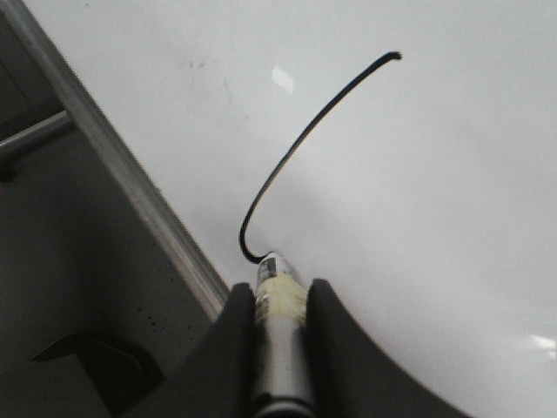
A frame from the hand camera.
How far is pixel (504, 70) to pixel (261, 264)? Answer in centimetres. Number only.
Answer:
12.3
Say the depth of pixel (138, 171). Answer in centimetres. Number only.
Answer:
23.7
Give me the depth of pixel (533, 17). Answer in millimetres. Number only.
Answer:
163
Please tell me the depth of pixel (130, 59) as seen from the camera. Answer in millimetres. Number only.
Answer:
239
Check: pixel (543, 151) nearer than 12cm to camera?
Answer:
No
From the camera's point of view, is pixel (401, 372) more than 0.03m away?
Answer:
Yes
